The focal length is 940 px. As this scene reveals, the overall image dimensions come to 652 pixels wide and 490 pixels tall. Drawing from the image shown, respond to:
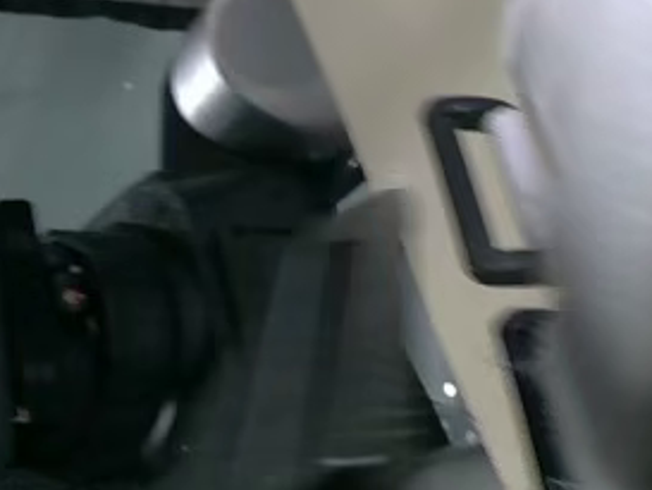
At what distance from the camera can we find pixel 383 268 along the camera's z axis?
0.085 metres

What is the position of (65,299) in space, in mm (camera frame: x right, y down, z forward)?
(-82, 17, 310)

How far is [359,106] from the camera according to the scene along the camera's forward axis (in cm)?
21.5

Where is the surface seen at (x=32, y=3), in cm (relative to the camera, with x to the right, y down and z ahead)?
(-26.6, -21.9, 86.2)

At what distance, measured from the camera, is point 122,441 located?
32.4cm

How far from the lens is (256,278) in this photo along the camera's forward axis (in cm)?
34.7

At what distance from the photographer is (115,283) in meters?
0.323

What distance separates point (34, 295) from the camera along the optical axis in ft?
0.989

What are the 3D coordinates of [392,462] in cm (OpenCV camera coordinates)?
(0.5, 1.6, 7.1)

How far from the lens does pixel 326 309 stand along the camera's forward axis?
0.266 feet

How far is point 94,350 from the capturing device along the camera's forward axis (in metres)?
0.315

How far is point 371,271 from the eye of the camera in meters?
0.085
